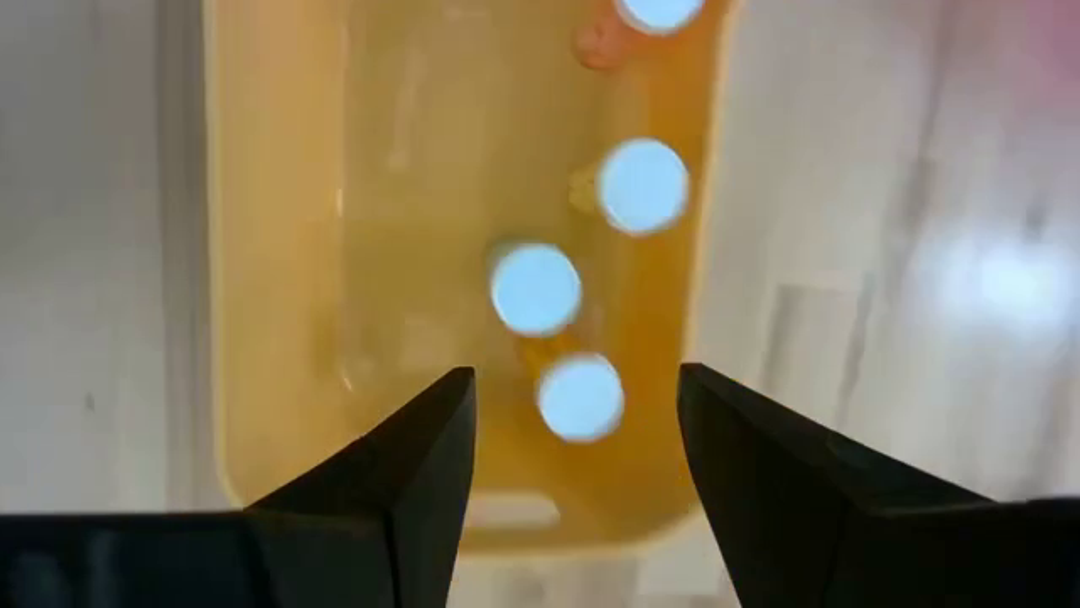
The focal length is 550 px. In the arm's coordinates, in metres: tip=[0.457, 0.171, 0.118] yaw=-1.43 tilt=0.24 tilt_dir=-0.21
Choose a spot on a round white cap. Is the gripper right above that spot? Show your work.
Round white cap: pixel (534, 277)
Spot straight below the gripper: (557, 336)
Offset right in the picture: about -0.008 m
Offset up in the picture: about 0.017 m
Picture right, in the arm's axes = (cos(yaw), sin(yaw)) = (cos(-1.43), sin(-1.43)) = (0.140, -0.990)
Picture up, in the arm's axes = (-sin(yaw), cos(yaw)) = (0.990, 0.140)
Move = offset right * picture right + offset up * picture up = -0.008 * (0.140, -0.990) + 0.017 * (0.990, 0.140) = (0.016, 0.010) m
Target = tip + move = (0.457, 0.171) + (0.016, 0.010) = (0.473, 0.181) m
Length of the move = sqrt(0.016^2 + 0.010^2) = 0.019 m
Lined up (within 0.02 m)? 0.019 < 0.02, so yes
